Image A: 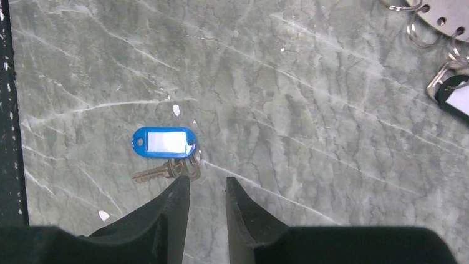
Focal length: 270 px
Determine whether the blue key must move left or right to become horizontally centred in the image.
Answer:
right
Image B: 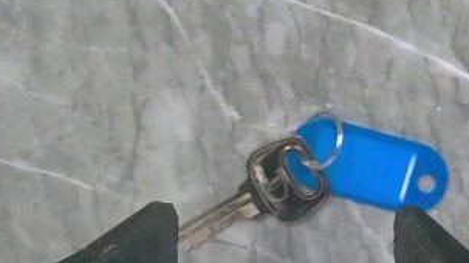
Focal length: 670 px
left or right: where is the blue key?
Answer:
right
